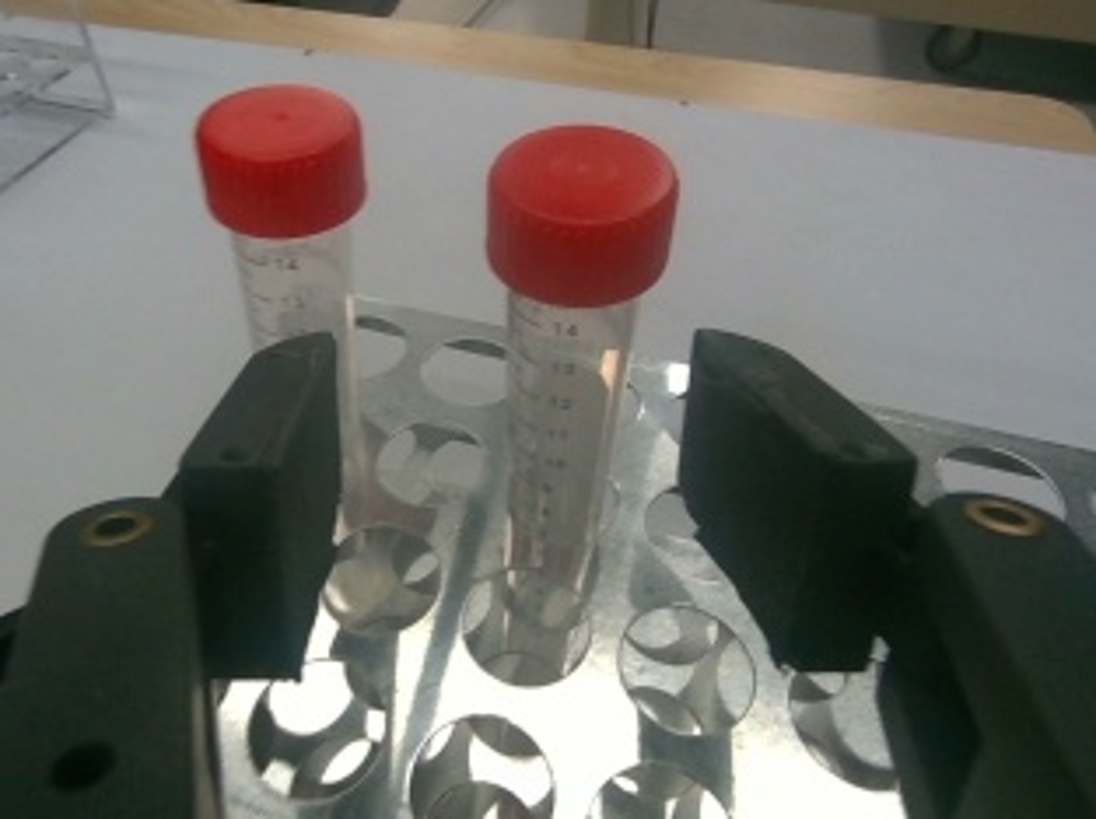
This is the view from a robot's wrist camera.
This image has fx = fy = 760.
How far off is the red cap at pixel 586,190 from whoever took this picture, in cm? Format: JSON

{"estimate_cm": 8.1}

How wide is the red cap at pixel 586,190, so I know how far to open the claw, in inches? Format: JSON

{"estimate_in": 0.8}

